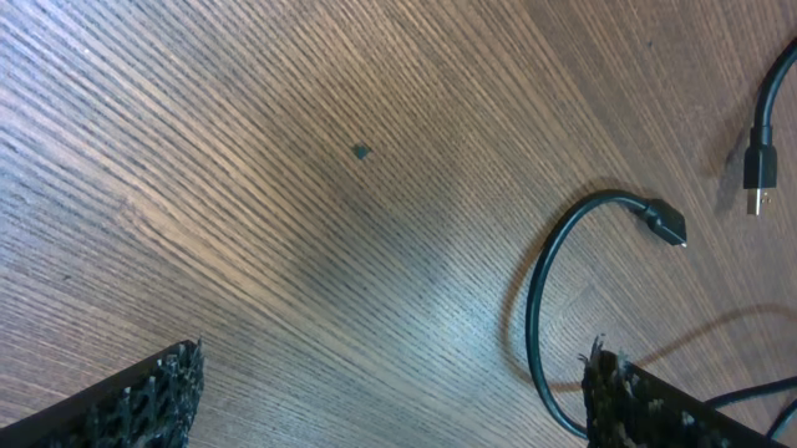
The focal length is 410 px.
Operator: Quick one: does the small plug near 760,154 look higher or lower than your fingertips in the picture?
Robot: higher
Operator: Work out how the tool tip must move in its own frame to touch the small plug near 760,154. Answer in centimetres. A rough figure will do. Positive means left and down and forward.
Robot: [-17, -2, 11]
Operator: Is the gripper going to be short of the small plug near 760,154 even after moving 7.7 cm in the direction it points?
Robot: yes
